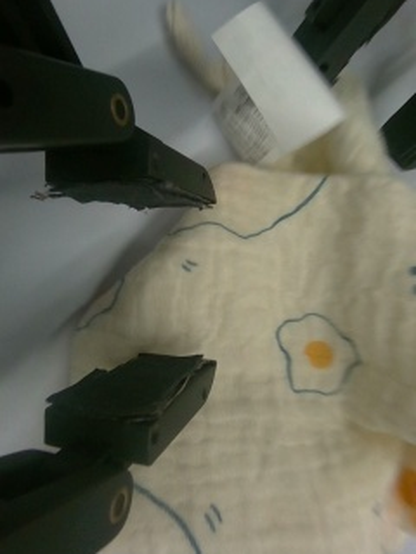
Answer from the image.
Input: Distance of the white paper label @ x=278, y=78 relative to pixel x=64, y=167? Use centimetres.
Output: 7.4 cm
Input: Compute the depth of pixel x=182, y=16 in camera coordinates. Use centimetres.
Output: 12.7 cm
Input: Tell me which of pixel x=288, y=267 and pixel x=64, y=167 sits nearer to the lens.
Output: pixel x=64, y=167
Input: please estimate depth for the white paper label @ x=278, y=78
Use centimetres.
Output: 10.9 cm
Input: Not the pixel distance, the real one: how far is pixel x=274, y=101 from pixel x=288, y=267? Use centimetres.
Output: 5.1 cm
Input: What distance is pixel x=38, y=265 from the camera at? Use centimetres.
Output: 11.4 cm
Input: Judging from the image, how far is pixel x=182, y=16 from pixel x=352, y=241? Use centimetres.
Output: 9.8 cm
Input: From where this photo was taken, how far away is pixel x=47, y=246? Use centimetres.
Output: 11.5 cm
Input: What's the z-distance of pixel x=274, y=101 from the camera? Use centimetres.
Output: 11.2 cm
